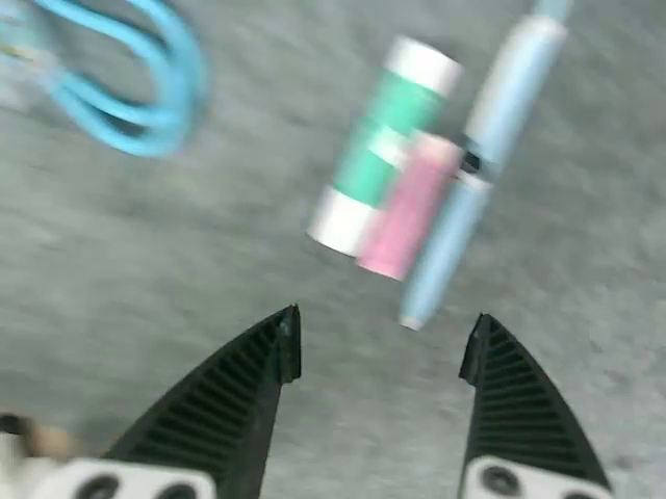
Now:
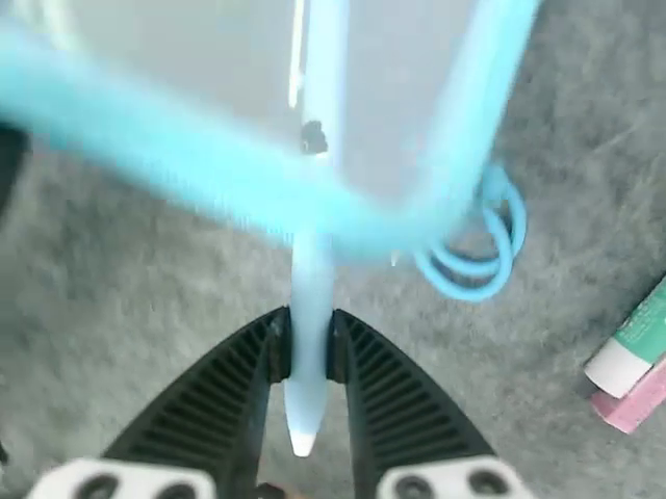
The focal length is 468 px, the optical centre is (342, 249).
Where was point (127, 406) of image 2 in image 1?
out of view
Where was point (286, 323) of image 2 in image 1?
on the gripper
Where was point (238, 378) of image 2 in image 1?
on the gripper
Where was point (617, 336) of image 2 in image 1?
[331, 180]
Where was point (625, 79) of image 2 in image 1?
out of view
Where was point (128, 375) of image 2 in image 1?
out of view
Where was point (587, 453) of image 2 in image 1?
[347, 330]
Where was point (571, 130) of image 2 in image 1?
out of view
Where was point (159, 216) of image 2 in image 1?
out of view
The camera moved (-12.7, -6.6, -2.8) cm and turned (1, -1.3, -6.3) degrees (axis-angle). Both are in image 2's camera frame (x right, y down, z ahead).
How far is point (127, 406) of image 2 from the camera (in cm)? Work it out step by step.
Match in image 1: out of view, so can't triangulate
Depth by eye ~ 24.1 cm
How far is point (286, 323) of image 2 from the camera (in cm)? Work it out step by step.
Match in image 1: it moves with the camera, so can't triangulate
Depth by eye ~ 12.8 cm
